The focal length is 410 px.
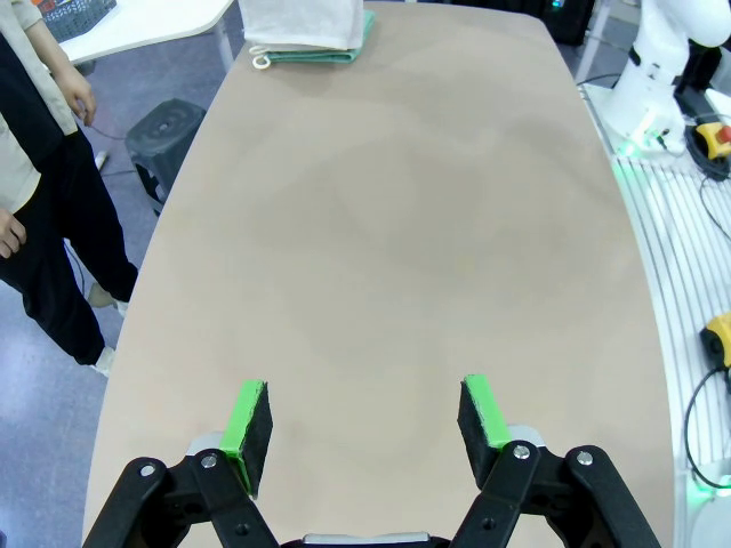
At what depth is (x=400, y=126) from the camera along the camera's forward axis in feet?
1.737

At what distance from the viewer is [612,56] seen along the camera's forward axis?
80.96 inches

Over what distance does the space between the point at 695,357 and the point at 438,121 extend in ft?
1.779

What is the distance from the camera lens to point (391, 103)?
1.817 ft

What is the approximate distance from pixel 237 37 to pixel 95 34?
5.272 feet

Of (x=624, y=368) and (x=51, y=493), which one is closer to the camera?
(x=624, y=368)

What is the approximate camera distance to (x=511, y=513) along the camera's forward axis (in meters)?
0.073

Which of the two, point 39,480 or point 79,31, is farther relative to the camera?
point 39,480

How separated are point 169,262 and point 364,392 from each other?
26.4 centimetres

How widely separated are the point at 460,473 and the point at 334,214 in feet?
0.985

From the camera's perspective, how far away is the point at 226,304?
1.345ft

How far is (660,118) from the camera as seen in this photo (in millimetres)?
634

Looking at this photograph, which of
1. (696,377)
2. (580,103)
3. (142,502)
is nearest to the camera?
(142,502)

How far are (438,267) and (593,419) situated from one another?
0.728 ft

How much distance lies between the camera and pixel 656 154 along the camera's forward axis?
2.228ft

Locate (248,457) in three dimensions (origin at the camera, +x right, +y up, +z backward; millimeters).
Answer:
(-32, -48, -104)

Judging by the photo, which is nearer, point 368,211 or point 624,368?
point 624,368

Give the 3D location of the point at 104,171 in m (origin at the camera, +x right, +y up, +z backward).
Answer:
(-1.289, 0.545, -1.729)

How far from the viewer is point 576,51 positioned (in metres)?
2.152

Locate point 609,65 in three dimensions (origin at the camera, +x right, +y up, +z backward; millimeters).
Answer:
(1520, 1338, -2000)

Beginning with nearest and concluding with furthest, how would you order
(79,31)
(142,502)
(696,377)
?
(142,502), (696,377), (79,31)

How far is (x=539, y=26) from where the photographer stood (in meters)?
0.694
